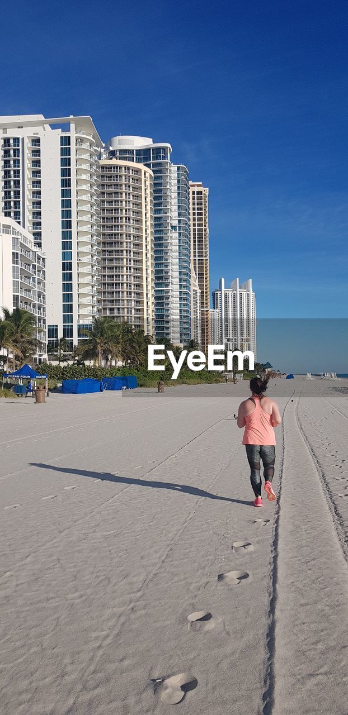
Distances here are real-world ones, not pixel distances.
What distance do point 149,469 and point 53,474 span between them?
1.48 m

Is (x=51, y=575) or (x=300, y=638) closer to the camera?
(x=300, y=638)

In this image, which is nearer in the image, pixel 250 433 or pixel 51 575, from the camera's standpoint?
pixel 51 575

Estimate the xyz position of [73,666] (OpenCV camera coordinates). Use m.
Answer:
(-0.53, 1.62, 2.89)

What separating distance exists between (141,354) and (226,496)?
71.5 meters

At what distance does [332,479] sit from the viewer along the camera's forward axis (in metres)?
7.65

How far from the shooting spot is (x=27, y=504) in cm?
653

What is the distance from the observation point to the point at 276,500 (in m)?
6.53

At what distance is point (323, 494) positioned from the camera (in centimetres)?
674

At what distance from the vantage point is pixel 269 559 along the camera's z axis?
14.4 feet

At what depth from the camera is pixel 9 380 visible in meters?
48.7

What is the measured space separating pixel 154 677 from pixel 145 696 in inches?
5.6

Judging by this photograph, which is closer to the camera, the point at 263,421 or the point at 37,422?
the point at 263,421

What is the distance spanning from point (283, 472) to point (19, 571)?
502 centimetres

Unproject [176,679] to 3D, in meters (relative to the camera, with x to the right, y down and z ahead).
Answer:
(0.01, 1.60, 2.75)

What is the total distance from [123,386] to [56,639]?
49438 millimetres

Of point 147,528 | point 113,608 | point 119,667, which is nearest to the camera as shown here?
point 119,667

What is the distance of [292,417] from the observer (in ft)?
63.1

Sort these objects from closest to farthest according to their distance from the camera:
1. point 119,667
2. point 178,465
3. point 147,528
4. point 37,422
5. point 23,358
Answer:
point 119,667
point 147,528
point 178,465
point 37,422
point 23,358

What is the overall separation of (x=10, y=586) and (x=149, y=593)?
1024mm

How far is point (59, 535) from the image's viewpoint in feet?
17.1

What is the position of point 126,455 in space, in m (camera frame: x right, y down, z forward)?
(-0.90, 1.85, 10.44)

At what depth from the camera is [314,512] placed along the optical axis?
588 cm
